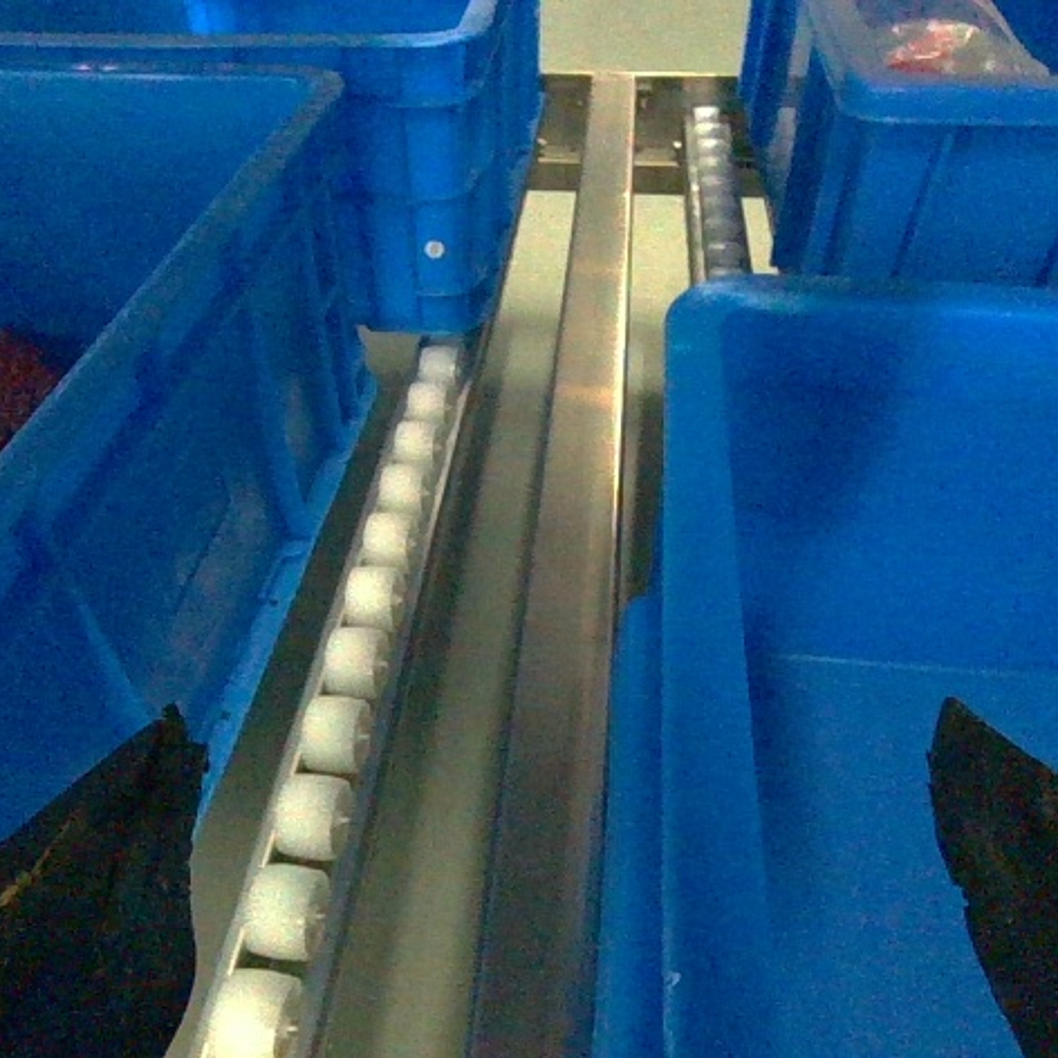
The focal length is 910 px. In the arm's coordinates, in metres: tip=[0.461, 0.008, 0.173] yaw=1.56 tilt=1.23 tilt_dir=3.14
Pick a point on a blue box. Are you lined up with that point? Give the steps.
Blue box: at (39, 447)
Going straight down, the gripper lands at: (566, 901)
Error right in the picture ≈ -0.117 m
Error up in the picture ≈ 0.114 m
Picture right, in the arm's axes = (cos(yaw), sin(yaw)) = (cos(1.56), sin(1.56)) = (0.011, 1.000)
Picture up, in the arm's axes = (-sin(yaw), cos(yaw)) = (-1.000, 0.011)
Move = error right * picture right + error up * picture up = -0.117 * (0.011, 1.000) + 0.114 * (-1.000, 0.011) = (-0.115, -0.116) m
Goal = tip + move = (0.461, 0.008) + (-0.115, -0.116) = (0.346, -0.108) m
Distance to move = sqrt((-0.115)^2 + (-0.116)^2) = 0.163 m
Lined up (within 0.02 m)? 0.163 >= 0.02, so no
